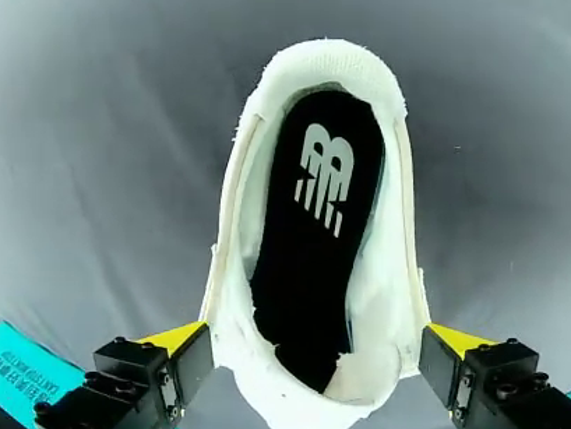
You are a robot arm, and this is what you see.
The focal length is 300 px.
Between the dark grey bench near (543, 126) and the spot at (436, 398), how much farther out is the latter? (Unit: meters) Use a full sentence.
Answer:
The difference in camera distance, the spot at (436, 398) minus the dark grey bench near (543, 126), is 0.072 metres.
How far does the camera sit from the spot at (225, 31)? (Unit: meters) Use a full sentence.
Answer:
Measured from the camera, the spot at (225, 31) is 0.180 metres away.
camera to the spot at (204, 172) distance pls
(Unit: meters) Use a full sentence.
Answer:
The spot at (204, 172) sits 0.205 metres from the camera.
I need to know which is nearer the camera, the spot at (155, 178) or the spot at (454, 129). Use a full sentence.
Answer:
Checking the spot at (155, 178) against the spot at (454, 129), the one with less depth is the spot at (454, 129).
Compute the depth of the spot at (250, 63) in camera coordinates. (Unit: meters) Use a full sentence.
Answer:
The distance between the lens and the spot at (250, 63) is 0.184 metres.
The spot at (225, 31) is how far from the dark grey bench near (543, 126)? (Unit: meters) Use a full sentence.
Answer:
The vector from the dark grey bench near (543, 126) to the spot at (225, 31) has a length of 0.264 metres.
